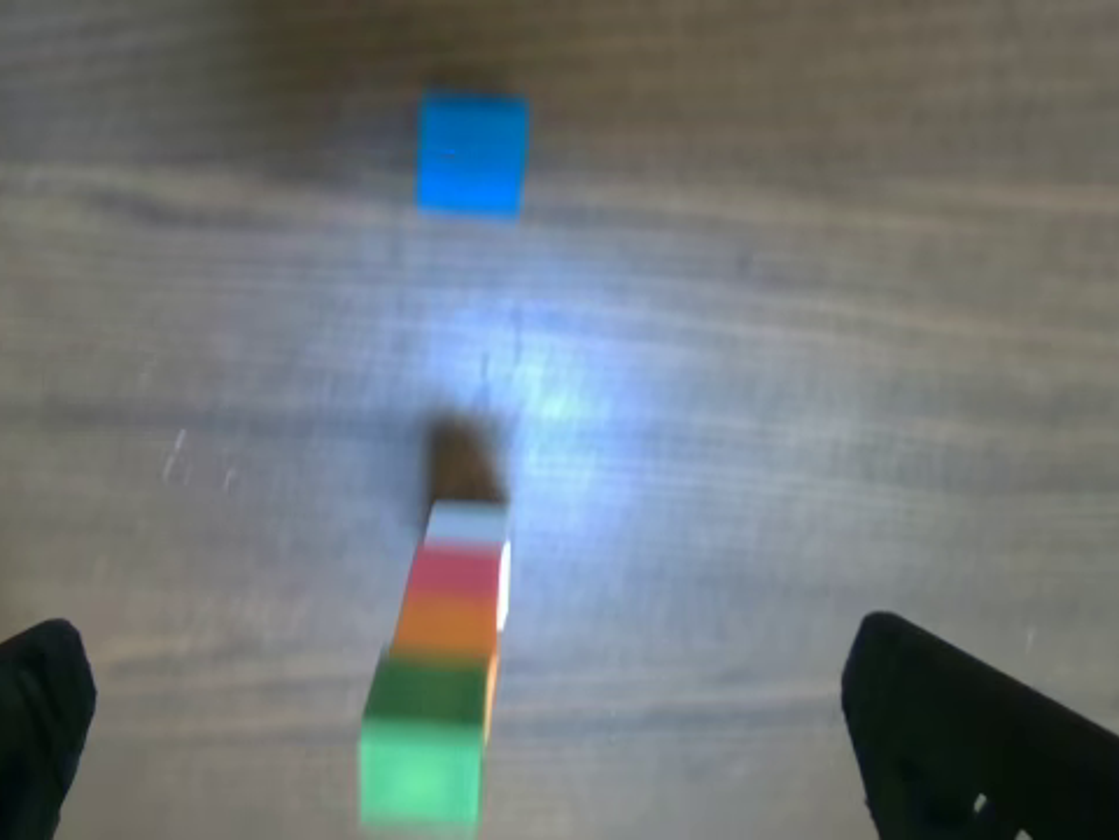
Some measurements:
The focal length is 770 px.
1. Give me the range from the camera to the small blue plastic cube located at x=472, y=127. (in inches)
Approximately 7.4 in
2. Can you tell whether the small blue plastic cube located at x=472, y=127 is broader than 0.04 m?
No
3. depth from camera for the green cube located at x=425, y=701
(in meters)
Approximately 0.168 m
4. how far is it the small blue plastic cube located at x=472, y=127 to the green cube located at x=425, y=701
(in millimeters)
Approximately 136 mm
